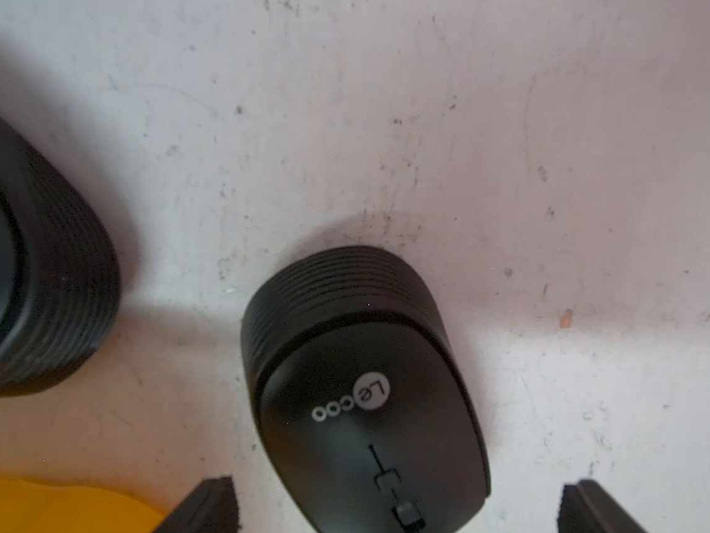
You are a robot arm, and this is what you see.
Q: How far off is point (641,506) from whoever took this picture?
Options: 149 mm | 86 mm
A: 149 mm
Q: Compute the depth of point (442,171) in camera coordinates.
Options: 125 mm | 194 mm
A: 125 mm
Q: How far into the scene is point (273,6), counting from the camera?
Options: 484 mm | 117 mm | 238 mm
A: 117 mm
